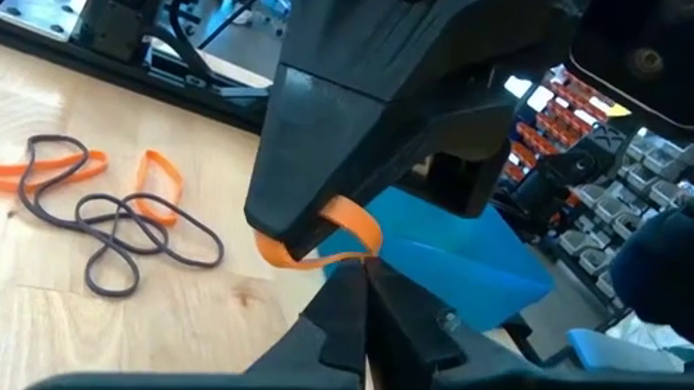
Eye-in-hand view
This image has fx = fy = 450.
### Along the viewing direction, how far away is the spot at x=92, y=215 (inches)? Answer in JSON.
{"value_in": 9.8}

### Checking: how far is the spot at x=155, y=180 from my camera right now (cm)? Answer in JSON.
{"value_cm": 30.6}

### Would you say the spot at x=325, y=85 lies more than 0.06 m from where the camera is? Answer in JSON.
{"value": true}

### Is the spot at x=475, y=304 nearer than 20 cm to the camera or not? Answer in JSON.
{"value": false}

